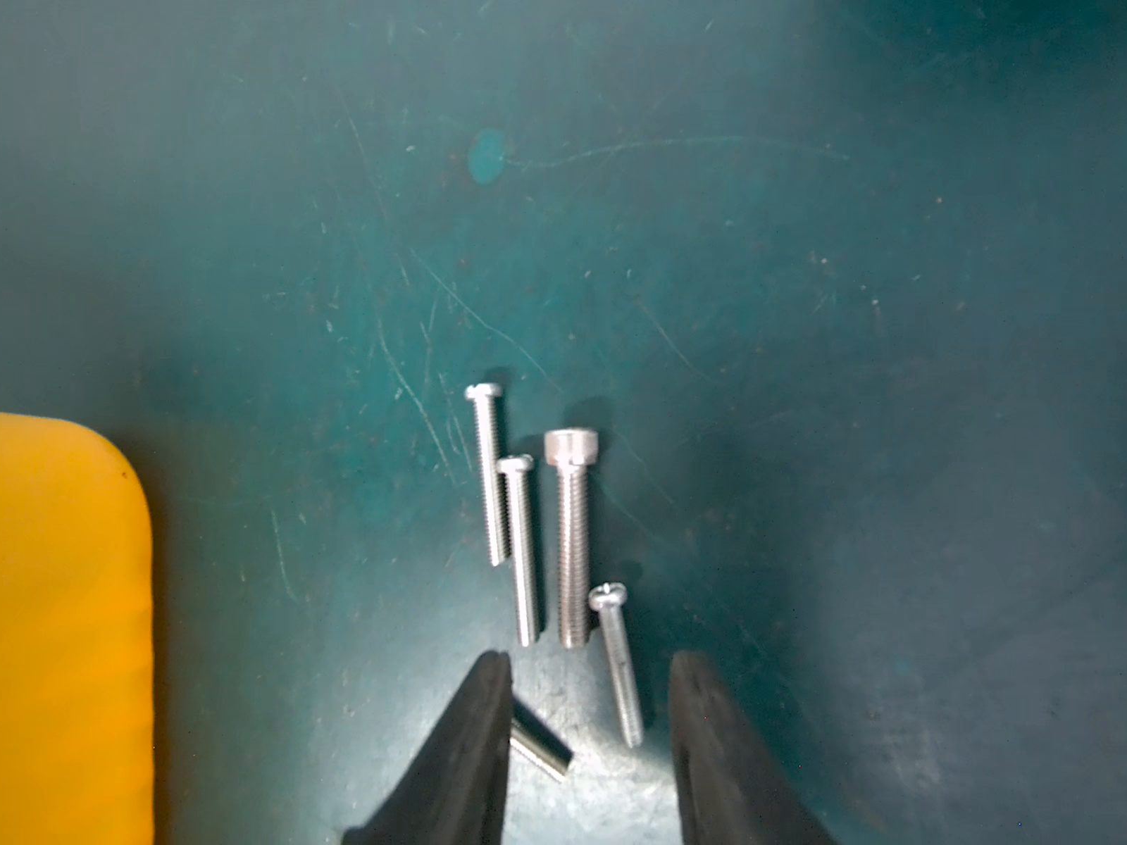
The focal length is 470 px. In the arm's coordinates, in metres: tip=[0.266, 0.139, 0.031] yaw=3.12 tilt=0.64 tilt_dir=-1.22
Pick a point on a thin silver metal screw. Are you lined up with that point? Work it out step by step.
Thin silver metal screw: at (610, 593)
Spot straight below the gripper: (594, 651)
Error right in the image: about 0.005 m
Error up in the image: about 0.014 m
Image right, in the arm's axes = (cos(yaw), sin(yaw)) = (cos(3.12), sin(3.12)) = (-1.000, 0.022)
Image up, in the arm's axes = (-sin(yaw), cos(yaw)) = (-0.022, -1.000)
Move = error right * image right + error up * image up = 0.005 * (-1.000, 0.022) + 0.014 * (-0.022, -1.000) = (-0.005, -0.014) m
New position = tip + move = (0.266, 0.139) + (-0.005, -0.014) = (0.261, 0.125) m
Distance to move = sqrt((-0.005)^2 + (-0.014)^2) = 0.015 m
Lined up (within 0.02 m)? 0.015 < 0.02, so yes
